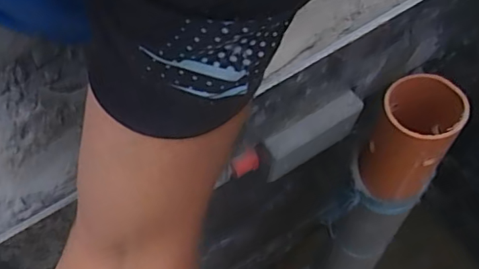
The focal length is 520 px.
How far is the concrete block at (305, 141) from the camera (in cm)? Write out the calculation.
Endpoints: (265, 162), (363, 102)
Real span ~ 12.5 cm
Apparent span = sqrt((363 - 265)**2 + (162 - 102)**2) = 115 px
Distance = focal length * real span / apparent span = 520 * 12.5 / 115 = 56.5 cm
